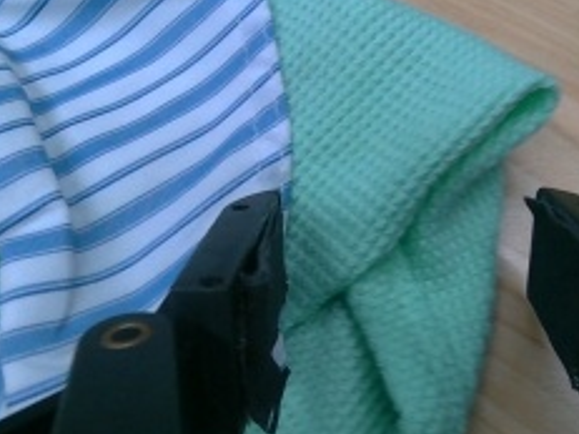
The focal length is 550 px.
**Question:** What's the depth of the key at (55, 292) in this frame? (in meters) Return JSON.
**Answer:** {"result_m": null}

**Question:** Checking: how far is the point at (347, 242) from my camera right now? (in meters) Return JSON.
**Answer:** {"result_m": 0.091}

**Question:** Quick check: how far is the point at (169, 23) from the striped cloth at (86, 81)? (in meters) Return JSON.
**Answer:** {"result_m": 0.021}

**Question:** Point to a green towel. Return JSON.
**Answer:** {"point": [397, 144]}

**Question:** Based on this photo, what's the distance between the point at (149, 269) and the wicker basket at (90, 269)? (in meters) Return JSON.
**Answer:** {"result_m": null}

